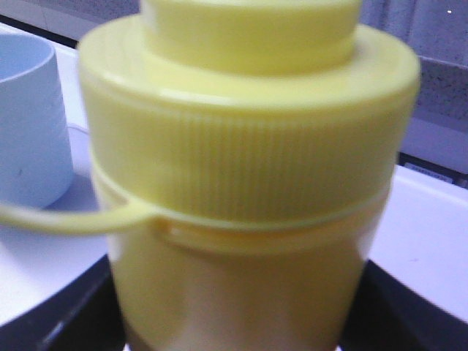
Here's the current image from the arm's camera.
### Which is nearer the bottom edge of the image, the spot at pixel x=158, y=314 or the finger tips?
the spot at pixel x=158, y=314

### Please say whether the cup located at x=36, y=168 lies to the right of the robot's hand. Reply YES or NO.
NO

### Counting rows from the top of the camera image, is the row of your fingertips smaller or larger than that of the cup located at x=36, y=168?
larger

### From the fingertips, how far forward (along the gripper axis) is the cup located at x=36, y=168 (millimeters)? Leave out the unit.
80

